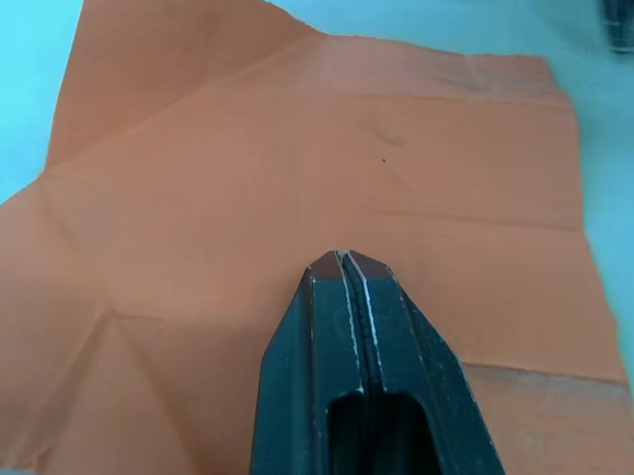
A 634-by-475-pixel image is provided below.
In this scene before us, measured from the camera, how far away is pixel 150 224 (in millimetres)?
110

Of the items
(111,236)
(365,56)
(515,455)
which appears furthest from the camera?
(365,56)

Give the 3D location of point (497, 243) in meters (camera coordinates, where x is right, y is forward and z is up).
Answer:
(0.044, 0.106, -0.001)

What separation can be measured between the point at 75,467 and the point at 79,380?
0.017 metres

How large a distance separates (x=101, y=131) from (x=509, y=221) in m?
0.117

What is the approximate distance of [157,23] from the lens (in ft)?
0.422

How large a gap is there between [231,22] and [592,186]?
0.393ft

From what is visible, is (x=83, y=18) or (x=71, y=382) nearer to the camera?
(x=71, y=382)

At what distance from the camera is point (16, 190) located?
0.120 metres

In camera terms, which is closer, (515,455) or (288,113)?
(515,455)

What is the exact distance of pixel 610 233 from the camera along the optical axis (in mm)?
113

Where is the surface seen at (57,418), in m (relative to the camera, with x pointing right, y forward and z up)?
(-0.050, 0.080, -0.035)

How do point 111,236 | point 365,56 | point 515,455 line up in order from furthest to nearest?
point 365,56 → point 111,236 → point 515,455

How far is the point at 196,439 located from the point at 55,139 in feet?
0.307

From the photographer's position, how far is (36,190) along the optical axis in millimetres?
116

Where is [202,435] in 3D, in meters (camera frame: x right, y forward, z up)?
(-0.022, 0.080, -0.037)

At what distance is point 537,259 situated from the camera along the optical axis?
103 millimetres

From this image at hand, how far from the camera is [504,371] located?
0.088 m

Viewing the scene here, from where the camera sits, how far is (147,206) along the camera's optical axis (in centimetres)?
11.3

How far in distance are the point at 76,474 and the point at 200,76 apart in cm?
11.4

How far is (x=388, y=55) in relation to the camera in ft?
0.502

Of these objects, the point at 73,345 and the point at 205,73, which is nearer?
the point at 73,345

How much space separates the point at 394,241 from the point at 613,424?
0.057 meters
